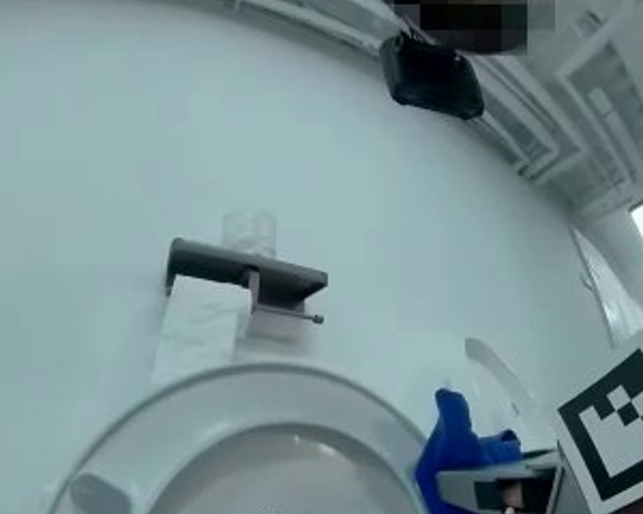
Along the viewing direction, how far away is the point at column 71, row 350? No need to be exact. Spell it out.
forty-one centimetres

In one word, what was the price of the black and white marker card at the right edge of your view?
Unknown

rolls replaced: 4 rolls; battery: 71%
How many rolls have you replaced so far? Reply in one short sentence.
I have replaced 4 rolls so far.

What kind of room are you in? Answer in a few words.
A bathroom or toilet room

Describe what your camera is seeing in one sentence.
A white toilet sits by a pale wall with a toilet roll holder on it, while a gripper holding something blue and a black and white marker show at the lower right.

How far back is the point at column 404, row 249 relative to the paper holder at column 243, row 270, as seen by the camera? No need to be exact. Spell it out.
forty-six centimetres

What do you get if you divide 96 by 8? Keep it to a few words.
It is 12

